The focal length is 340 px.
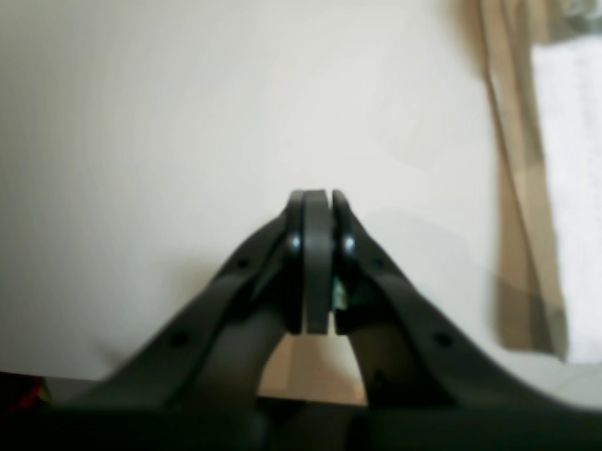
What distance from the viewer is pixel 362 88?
144 mm

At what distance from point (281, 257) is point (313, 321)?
0.024 meters

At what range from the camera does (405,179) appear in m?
0.140

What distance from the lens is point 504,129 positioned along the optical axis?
0.120 meters

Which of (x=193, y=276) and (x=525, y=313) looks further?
(x=193, y=276)

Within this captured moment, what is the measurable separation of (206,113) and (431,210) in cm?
14.1

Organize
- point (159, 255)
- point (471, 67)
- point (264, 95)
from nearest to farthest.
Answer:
point (471, 67) → point (264, 95) → point (159, 255)

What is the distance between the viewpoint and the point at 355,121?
5.84 inches

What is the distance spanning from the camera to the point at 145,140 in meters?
0.236

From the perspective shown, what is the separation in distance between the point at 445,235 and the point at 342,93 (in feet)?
0.249

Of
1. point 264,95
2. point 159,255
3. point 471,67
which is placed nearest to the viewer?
point 471,67

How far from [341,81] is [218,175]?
0.093 meters

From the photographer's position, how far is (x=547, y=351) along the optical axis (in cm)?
12.1

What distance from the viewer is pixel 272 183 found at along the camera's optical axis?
182 millimetres

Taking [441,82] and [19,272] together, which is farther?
[19,272]

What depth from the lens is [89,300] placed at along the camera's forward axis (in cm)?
27.3

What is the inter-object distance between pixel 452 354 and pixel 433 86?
10.5 centimetres

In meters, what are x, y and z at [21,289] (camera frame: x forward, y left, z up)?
(0.309, 0.247, -0.057)

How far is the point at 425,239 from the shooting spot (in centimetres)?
13.9

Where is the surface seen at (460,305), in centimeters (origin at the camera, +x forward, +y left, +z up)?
(13.5, -6.5, -3.2)

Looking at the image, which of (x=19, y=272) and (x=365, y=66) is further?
(x=19, y=272)

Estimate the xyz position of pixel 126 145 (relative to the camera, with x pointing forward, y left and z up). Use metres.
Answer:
(0.246, 0.123, 0.057)

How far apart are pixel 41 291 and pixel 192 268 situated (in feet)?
0.550
